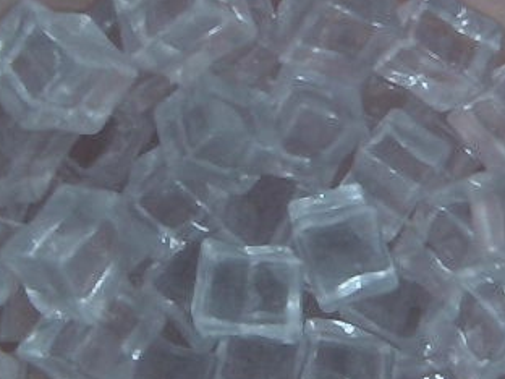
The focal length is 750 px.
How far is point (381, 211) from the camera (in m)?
0.205
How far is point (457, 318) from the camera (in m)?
0.206
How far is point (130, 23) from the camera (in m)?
0.173
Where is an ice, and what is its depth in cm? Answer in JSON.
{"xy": [50, 68], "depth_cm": 16.5}
